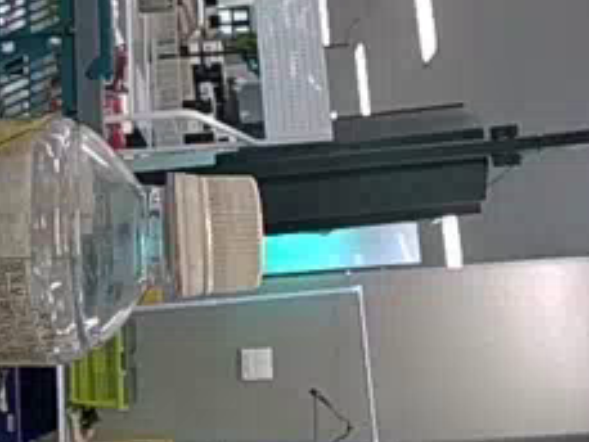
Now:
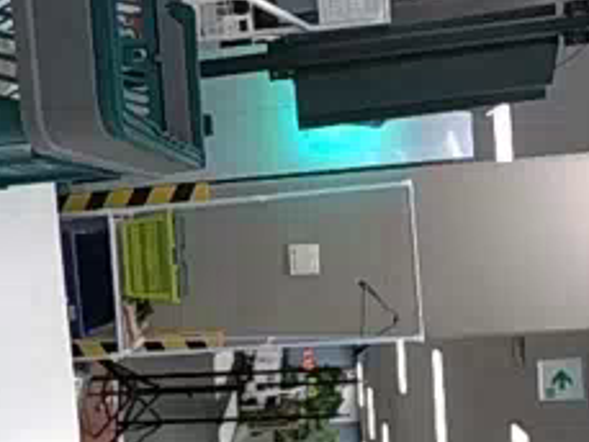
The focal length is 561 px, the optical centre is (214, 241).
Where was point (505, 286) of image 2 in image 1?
[457, 392]
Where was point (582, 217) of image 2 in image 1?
[526, 322]
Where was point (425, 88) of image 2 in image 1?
[368, 201]
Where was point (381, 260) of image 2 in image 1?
[334, 365]
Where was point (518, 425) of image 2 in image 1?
out of view
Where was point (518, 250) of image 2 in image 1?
[468, 355]
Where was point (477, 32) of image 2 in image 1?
[413, 151]
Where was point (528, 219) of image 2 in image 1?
[475, 324]
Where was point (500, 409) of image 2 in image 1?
out of view
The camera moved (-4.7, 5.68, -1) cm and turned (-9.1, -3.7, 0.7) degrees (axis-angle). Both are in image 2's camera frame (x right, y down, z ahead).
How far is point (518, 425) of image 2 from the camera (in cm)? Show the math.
In image 1: out of view, so can't triangulate
Depth ≈ 413.9 cm
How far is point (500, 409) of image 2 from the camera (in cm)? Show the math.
In image 1: out of view, so can't triangulate
Depth ≈ 447.5 cm
